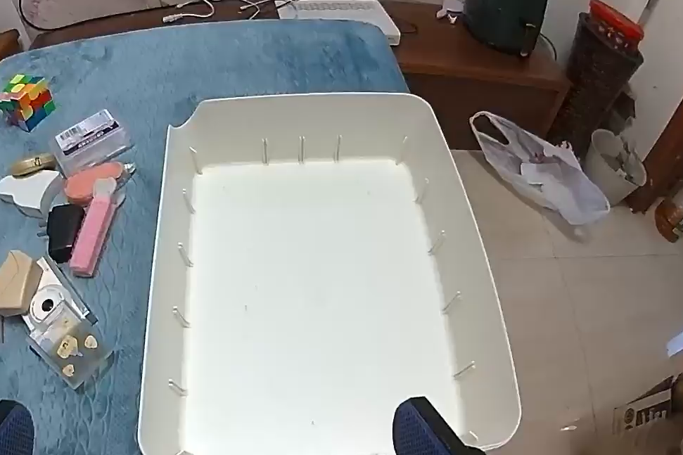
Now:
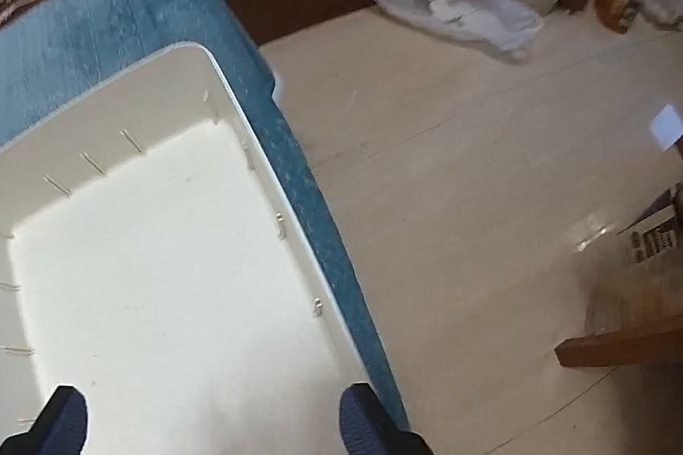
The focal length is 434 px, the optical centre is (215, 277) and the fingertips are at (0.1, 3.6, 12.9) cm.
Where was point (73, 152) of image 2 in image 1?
[294, 130]
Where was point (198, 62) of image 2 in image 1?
[417, 111]
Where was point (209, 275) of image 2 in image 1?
[370, 262]
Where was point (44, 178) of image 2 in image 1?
[262, 139]
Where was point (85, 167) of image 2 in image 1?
[292, 147]
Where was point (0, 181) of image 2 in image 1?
[224, 121]
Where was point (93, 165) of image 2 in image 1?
[300, 149]
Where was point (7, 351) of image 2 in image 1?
[178, 251]
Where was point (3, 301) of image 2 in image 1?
[183, 215]
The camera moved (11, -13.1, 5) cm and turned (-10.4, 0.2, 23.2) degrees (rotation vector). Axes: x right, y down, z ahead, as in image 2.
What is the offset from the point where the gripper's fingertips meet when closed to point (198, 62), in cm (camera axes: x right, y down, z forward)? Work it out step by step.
In image 1: (417, 111)
Lens distortion: too large to triangulate
Depth: about 26.5 cm
Right of the camera: about -1.2 cm
Down from the camera: about -14.5 cm
From the fingertips = (right, down, depth) - fingertips = (-1.2, -14.5, 26.5) - (0.1, 3.6, 12.9) = (-1.3, -18.1, 13.6) cm
Between the fingers? no
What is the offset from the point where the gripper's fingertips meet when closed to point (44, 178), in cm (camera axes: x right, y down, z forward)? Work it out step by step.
In image 1: (262, 139)
Lens distortion: too large to triangulate
Depth: about 32.3 cm
Right of the camera: about -13.7 cm
Down from the camera: about -7.9 cm
From the fingertips = (right, down, depth) - fingertips = (-13.7, -7.9, 32.3) - (0.1, 3.6, 12.9) = (-13.8, -11.5, 19.4) cm
Between the fingers? no
